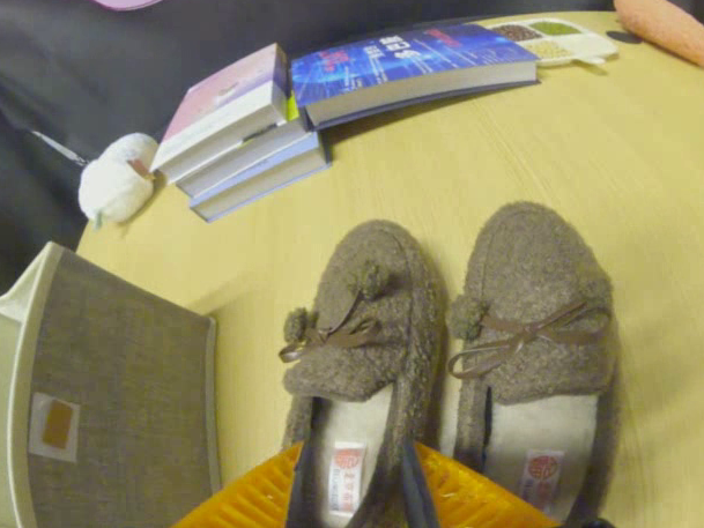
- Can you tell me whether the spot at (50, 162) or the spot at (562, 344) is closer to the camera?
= spot at (562, 344)
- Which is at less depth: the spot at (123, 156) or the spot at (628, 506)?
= spot at (628, 506)
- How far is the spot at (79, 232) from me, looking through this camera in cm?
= 71.0
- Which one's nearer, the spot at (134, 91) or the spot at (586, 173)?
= spot at (586, 173)
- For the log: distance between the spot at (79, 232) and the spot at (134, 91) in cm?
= 38.3
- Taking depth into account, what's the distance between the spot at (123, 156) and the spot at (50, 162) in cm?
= 41.0
